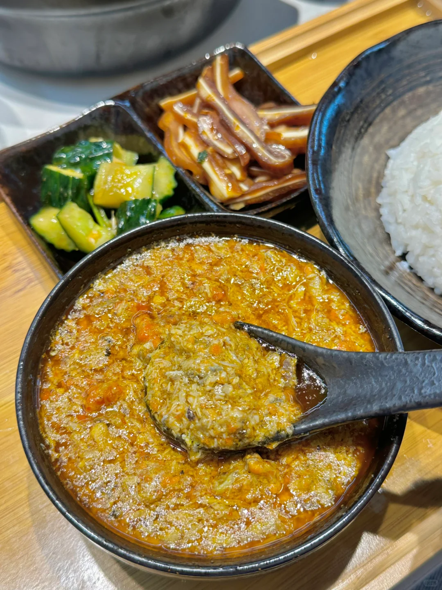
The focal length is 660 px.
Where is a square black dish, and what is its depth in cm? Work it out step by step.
Pixel: (184, 82)
Endpoints: (159, 76), (305, 190)
Apparent span = sqrt((305 - 159)^2 + (190 - 76)^2) = 185 px
Physical span: about 9.0 cm
Distance from the camera = focal length * physical span / apparent span = 660 * 9.0 / 185 = 32.1 cm
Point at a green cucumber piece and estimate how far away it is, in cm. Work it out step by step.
Pixel: (122, 183)
Endpoints: (93, 191), (153, 175)
Apparent span = sqrt((153 - 93)^2 + (191 - 175)^2) = 62 px
Physical span: about 2.7 cm
Distance from the camera = focal length * physical span / apparent span = 660 * 2.7 / 62 = 28.7 cm
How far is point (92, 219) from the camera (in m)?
0.293
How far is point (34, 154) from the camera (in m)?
0.301
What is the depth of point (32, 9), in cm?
31.0
